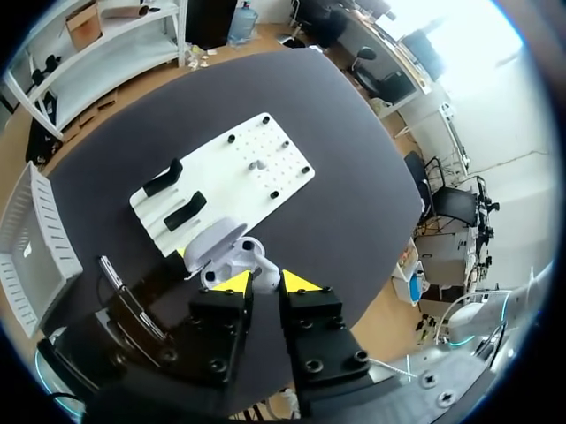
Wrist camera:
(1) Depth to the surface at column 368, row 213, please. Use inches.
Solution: 15.4in
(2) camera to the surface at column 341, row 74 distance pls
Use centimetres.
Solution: 46.8cm
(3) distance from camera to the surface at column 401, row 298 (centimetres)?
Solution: 118.8cm
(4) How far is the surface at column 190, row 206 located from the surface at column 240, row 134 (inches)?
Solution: 6.1in
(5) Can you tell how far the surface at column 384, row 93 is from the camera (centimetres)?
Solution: 144.0cm
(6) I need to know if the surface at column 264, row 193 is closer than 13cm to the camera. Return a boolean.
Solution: false
